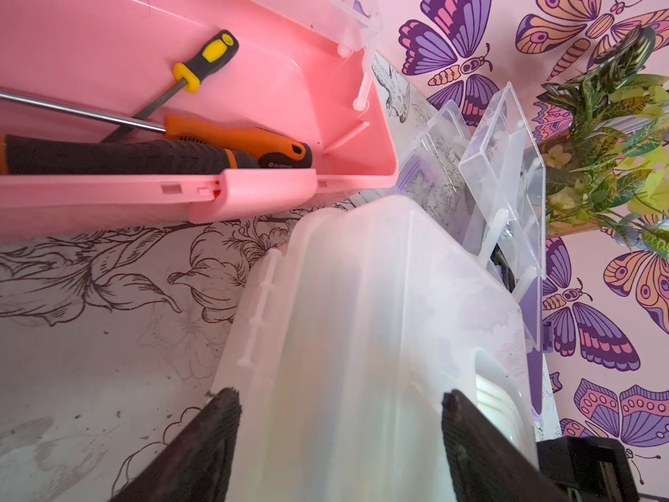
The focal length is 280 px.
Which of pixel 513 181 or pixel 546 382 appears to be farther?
pixel 546 382

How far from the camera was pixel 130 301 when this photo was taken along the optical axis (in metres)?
0.152

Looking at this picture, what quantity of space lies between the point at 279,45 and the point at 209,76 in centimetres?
7.8

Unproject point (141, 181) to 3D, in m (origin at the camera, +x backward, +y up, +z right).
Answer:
(-0.102, 0.023, -0.068)

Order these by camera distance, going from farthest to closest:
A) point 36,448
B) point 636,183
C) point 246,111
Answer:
point 636,183
point 246,111
point 36,448

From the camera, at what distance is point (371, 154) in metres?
0.219

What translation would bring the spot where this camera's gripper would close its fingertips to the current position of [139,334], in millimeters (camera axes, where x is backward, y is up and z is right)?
(-55, 8, -105)

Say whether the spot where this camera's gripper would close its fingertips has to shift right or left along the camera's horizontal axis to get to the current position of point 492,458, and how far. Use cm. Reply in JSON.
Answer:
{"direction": "right", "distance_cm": 3.4}

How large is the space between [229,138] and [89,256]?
9.6cm

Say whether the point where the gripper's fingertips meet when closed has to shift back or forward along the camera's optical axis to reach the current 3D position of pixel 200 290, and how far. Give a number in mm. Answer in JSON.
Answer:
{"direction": "forward", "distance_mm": 79}

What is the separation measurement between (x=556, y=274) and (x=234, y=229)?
2.567 ft

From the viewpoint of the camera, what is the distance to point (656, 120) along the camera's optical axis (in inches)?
13.46

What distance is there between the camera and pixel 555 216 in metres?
0.433

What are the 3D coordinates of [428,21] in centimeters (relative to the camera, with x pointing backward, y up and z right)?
(-39.8, 31.3, 13.8)

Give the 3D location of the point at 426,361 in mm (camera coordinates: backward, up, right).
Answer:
(-125, -46, 41)

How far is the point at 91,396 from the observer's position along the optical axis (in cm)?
13.4

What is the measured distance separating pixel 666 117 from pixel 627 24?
0.193m

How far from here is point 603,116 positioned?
1.241 feet

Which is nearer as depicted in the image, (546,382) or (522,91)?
(522,91)

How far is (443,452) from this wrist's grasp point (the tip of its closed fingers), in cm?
5.6

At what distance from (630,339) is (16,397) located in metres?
0.875

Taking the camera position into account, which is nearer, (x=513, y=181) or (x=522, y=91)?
(x=513, y=181)

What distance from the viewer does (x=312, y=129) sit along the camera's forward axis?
0.258m

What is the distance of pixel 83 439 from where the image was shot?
13.0 cm

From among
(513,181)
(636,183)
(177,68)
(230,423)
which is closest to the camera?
(230,423)

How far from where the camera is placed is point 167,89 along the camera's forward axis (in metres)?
0.184

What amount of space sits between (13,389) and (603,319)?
2.859 feet
